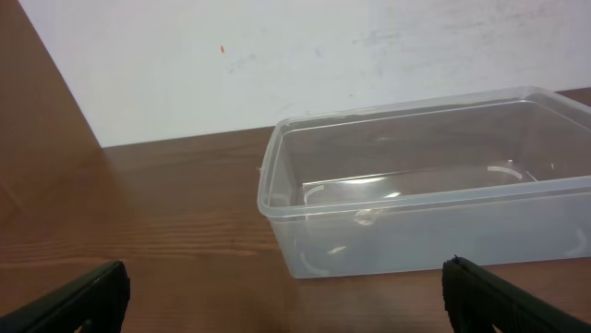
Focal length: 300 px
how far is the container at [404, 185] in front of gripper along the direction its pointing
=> 26.9 cm
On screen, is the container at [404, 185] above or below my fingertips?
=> Above
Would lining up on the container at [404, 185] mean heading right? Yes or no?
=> Yes
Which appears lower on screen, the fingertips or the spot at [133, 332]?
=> The spot at [133, 332]
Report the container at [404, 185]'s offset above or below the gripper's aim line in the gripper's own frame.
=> Down 12.1 cm
